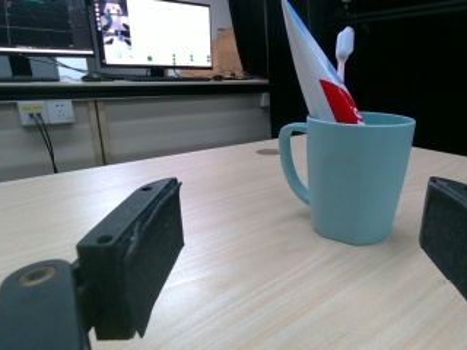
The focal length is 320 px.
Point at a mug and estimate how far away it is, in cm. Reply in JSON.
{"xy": [355, 175], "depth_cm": 24.8}
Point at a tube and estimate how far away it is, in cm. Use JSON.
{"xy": [318, 69], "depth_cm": 26.1}
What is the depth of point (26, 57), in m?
1.44
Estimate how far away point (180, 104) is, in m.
1.51
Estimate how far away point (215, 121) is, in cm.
166.5
